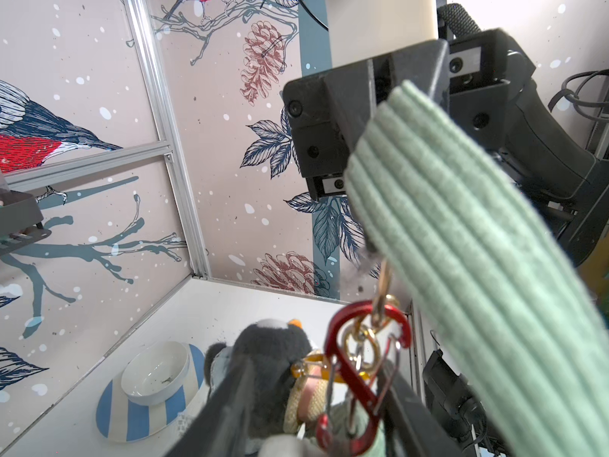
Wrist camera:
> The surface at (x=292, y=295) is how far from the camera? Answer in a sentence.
Relative to the camera, the surface at (x=292, y=295) sits at a depth of 799 mm.
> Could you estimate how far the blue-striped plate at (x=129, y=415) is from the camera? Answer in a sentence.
Along the camera's viewing axis, the blue-striped plate at (x=129, y=415) is 524 mm out.
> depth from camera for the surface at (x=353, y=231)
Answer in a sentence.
From where the picture was taken, the surface at (x=353, y=231) is about 728 mm away.
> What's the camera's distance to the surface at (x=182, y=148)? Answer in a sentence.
The picture puts the surface at (x=182, y=148) at a depth of 789 mm.
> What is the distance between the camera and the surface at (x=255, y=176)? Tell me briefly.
The surface at (x=255, y=176) sits 751 mm from the camera.
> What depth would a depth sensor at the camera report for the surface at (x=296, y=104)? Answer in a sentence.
From the viewpoint of this photo, the surface at (x=296, y=104) is 126 mm away.
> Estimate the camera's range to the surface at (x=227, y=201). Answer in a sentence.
The estimated depth of the surface at (x=227, y=201) from the camera is 820 mm.
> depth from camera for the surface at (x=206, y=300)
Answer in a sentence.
Seen from the camera, the surface at (x=206, y=300) lies at a depth of 806 mm.
